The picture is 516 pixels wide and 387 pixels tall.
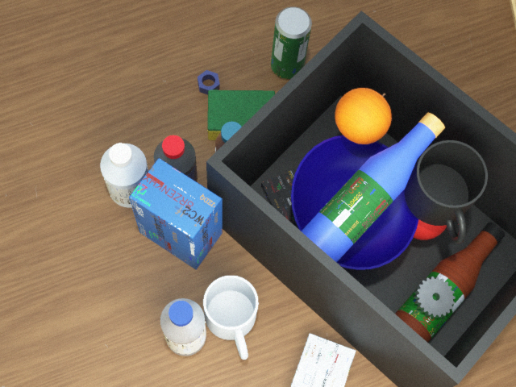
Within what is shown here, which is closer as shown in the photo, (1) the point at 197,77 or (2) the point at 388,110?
(2) the point at 388,110

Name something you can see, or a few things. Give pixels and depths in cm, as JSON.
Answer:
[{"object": "bottle", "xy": [123, 171], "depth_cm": 116.0}]

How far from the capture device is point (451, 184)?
117.0 cm

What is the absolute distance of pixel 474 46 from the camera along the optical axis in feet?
4.52

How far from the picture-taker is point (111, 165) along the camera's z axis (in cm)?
116.0

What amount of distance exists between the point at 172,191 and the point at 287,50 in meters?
0.30

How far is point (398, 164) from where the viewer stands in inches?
42.07

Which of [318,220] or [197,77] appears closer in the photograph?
[318,220]

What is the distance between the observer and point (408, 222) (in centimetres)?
117.7

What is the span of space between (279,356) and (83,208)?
361mm

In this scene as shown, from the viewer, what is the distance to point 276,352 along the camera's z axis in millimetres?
1197

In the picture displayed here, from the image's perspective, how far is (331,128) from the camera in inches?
51.74

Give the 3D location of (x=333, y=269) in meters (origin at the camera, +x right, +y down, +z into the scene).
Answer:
(0.090, 0.091, 1.014)

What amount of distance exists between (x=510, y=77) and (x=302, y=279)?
1.675ft

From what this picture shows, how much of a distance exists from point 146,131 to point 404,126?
39.1 cm

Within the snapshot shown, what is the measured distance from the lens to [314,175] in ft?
3.86

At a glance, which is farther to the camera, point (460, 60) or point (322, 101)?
point (460, 60)

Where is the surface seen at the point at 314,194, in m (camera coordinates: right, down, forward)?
(0.078, 0.002, 1.176)
